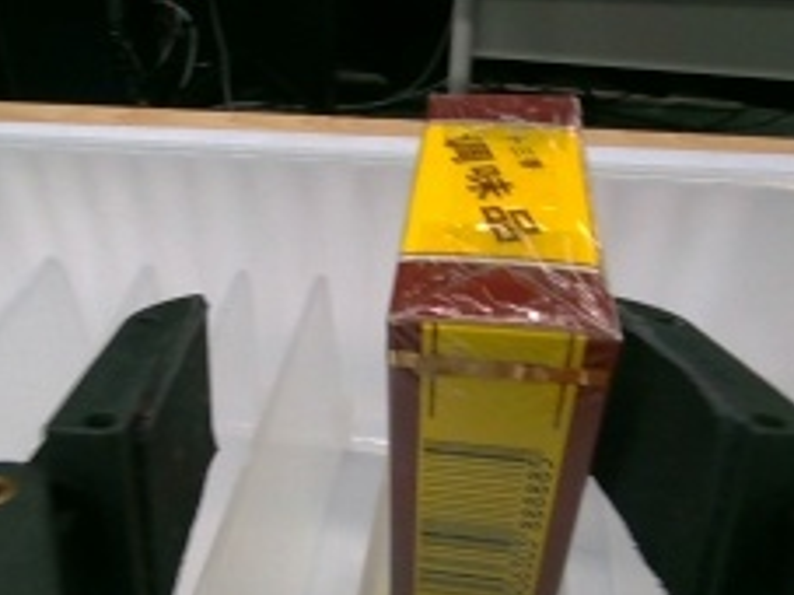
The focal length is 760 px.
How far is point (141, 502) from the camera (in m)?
0.074
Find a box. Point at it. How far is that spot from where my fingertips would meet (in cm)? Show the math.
Where the fingertips would meet: at (391, 369), depth ≈ 11.2 cm
Box: at (501, 341), depth ≈ 7.9 cm
Ahead = object depth − fingertip depth = 7.9 − 11.2 = -3.3 cm
Right of the fingertips ≈ 0.9 cm
Down from the fingertips ≈ -0.5 cm
Total distance = √(ahead² + right² + down²) = √((-3.3)² + 0.9² + (-0.5)²) = 3.5 cm
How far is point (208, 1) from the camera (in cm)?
195.5
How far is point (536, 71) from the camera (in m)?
1.841
